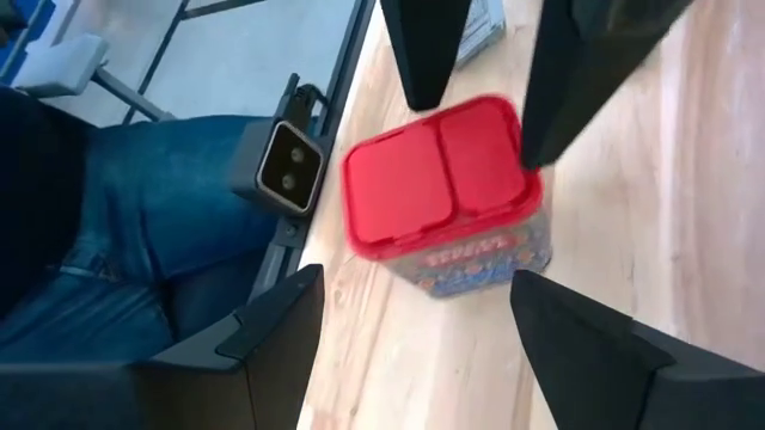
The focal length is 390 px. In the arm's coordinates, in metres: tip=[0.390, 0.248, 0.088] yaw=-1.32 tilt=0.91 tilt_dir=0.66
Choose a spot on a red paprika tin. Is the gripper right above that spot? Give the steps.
Red paprika tin: pixel (447, 220)
Where the gripper would land: (491, 331)
Error right in the picture ≈ 0.007 m (measured in the arm's xy plane; from this camera angle, the point appears left of the landing spot)
Error up in the picture ≈ 0.021 m
Picture right, in the arm's axes = (cos(yaw), sin(yaw)) = (cos(-1.32), sin(-1.32)) = (0.248, -0.969)
Picture up, in the arm's axes = (-sin(yaw), cos(yaw)) = (0.969, 0.248)
Move = error right × picture right + error up × picture up = 0.007 × (0.248, -0.969) + 0.021 × (0.969, 0.248) = (0.022, -0.002) m
New position = tip + move = (0.390, 0.248) + (0.022, -0.002) = (0.412, 0.246) m
Distance to move = √(0.022² + (-0.002)²) = 0.022 m
Lined up (within 0.02 m)? 0.022 ≥ 0.02, so no
